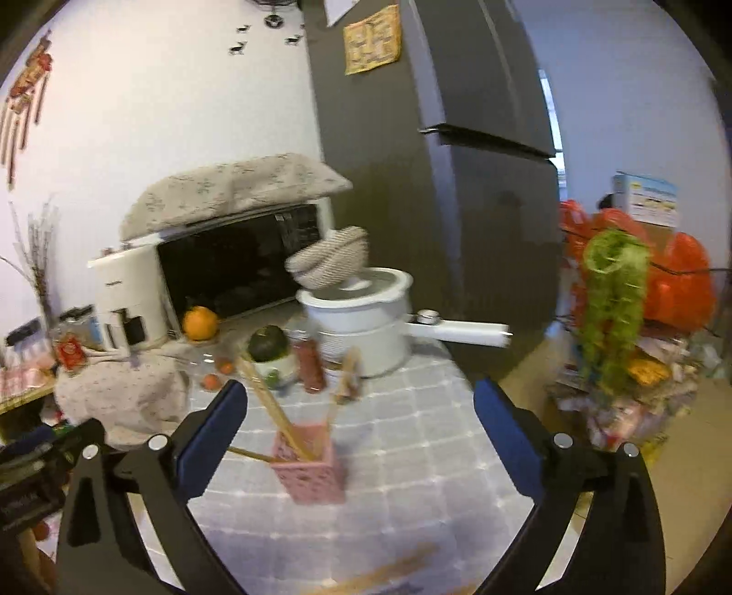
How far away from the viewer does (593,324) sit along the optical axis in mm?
301

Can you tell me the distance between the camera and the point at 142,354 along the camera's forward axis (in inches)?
23.33

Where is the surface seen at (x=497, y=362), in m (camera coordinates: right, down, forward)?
(0.466, 0.202, 0.865)

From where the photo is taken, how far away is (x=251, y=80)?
781 mm

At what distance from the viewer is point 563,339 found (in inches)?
42.47

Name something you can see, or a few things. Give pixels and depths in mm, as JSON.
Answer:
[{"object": "grey checked tablecloth", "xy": [411, 458], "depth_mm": 373}, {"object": "pink holder", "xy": [309, 467], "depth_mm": 281}]

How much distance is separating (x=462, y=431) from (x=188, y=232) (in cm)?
71.3

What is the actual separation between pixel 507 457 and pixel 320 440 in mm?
292

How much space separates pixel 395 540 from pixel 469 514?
0.10m

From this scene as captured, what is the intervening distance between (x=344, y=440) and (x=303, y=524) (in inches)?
6.71

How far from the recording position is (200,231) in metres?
0.59

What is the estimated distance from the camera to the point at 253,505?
12.16 inches

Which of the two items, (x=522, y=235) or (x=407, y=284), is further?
(x=522, y=235)

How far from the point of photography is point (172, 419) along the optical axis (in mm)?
631

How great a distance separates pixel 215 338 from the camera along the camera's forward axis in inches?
22.90

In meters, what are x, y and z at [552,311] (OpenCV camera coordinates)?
(0.889, 0.038, 1.092)

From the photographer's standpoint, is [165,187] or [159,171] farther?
[159,171]

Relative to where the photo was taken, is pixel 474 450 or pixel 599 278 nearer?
pixel 599 278
